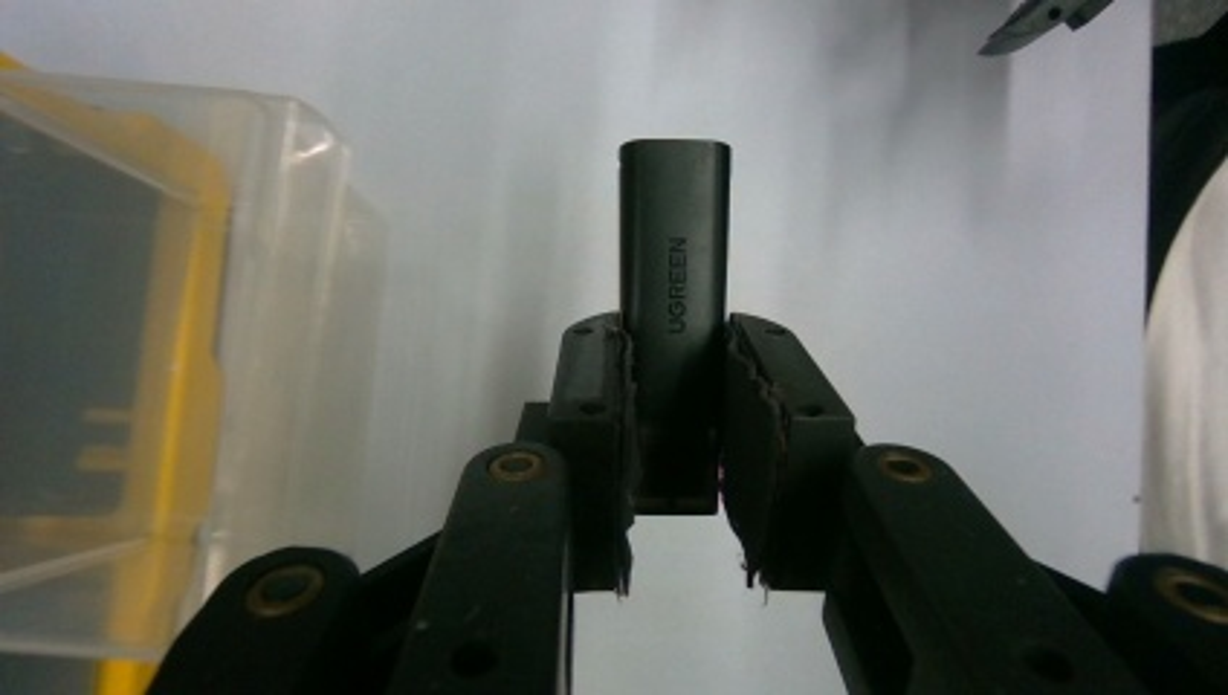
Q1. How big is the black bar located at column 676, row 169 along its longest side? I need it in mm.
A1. Approximately 52 mm

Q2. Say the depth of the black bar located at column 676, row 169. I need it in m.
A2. Approximately 0.087 m

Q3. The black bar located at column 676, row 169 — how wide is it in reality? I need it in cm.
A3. Approximately 1.4 cm

